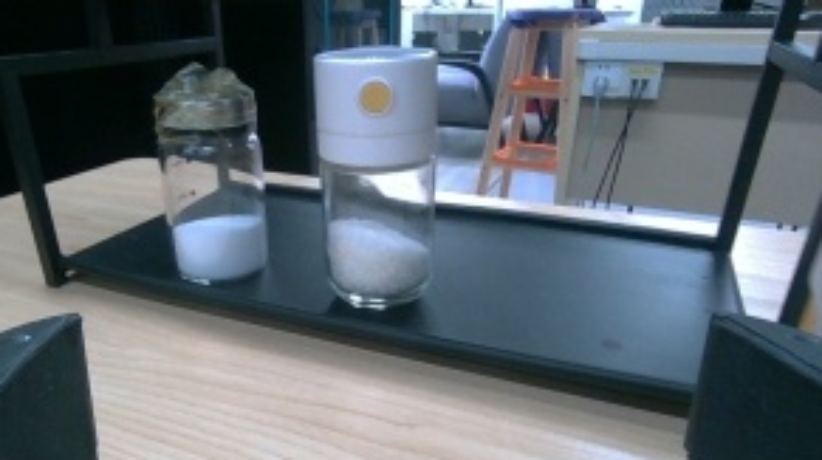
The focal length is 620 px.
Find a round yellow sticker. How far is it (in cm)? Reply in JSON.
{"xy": [374, 91], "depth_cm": 27.3}
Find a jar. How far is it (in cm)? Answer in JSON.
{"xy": [207, 142], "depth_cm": 33.0}
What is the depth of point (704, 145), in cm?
143.8
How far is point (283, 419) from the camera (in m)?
0.266
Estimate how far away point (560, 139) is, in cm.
166.5
